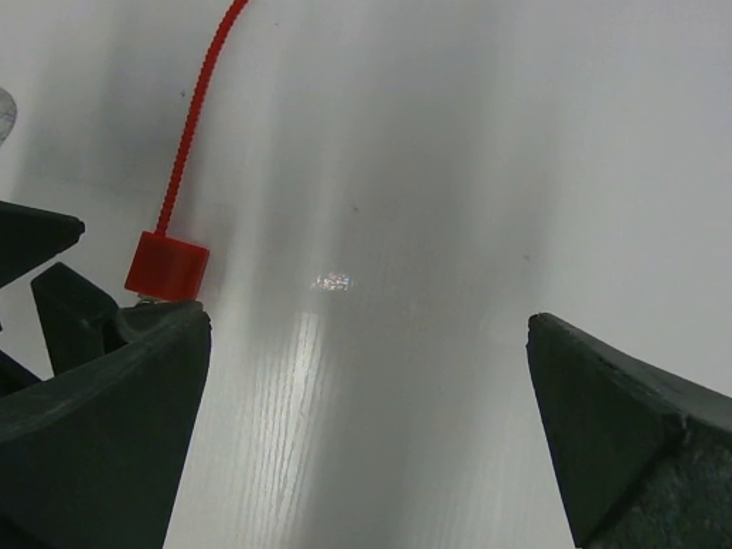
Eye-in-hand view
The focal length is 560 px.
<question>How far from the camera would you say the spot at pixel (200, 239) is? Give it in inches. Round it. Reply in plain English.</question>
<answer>The camera is separated from the spot at pixel (200, 239) by 11 in.</answer>
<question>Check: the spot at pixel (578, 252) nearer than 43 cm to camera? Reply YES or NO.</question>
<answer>YES</answer>
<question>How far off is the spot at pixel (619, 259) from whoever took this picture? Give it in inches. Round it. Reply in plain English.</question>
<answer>The spot at pixel (619, 259) sits 12 in from the camera.</answer>
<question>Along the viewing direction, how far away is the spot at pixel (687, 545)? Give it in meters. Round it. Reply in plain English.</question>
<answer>The spot at pixel (687, 545) lies at roughly 0.08 m from the camera.</answer>
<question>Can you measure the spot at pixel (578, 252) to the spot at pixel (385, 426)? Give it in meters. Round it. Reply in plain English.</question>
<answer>The distance from the spot at pixel (578, 252) to the spot at pixel (385, 426) is 0.14 m.</answer>
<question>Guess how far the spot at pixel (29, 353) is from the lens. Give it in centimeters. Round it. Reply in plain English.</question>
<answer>Relative to the camera, the spot at pixel (29, 353) sits at a depth of 29 cm.</answer>
